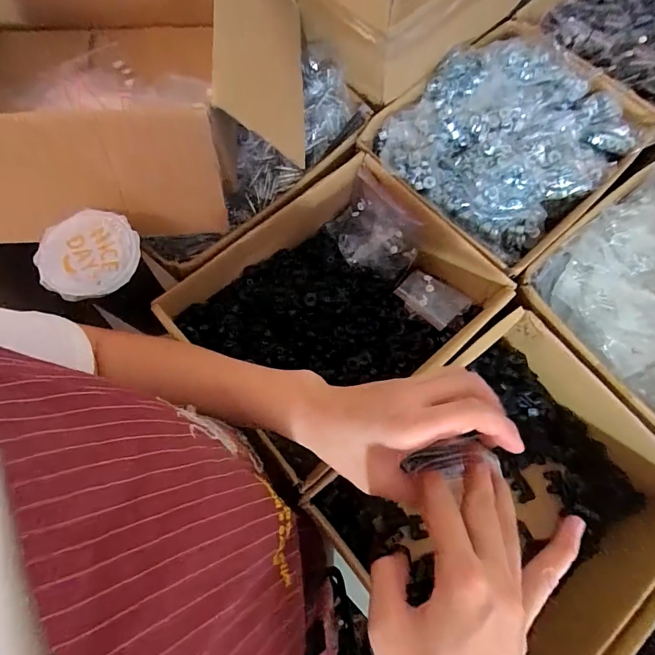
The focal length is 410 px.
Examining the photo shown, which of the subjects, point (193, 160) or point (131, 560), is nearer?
point (131, 560)

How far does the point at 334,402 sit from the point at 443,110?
0.419 m

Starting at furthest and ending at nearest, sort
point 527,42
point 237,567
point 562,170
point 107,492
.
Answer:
point 527,42 → point 562,170 → point 237,567 → point 107,492

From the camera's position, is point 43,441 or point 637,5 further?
point 637,5

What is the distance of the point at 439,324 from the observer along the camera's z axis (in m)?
0.505

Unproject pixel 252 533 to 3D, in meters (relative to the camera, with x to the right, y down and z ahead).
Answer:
(-0.046, 0.128, 0.252)

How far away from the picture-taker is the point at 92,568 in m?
0.179

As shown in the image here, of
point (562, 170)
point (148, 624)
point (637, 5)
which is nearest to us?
point (148, 624)

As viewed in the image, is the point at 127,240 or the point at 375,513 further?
the point at 375,513

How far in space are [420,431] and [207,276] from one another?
300 millimetres

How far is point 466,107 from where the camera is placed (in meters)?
0.514

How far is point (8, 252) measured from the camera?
47.6 centimetres

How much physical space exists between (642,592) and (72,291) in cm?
57.0

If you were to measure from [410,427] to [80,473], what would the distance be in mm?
194

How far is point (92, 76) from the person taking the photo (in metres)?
0.495

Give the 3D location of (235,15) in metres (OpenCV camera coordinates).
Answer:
(-0.103, -0.352, 0.459)

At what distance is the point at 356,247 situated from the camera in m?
0.540

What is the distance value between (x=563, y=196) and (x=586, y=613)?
0.440m

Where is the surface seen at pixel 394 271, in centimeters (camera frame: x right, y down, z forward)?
(8.8, -7.4, 53.6)

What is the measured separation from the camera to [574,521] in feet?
0.886

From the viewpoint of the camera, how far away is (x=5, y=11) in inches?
19.71

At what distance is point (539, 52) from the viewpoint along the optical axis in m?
0.537
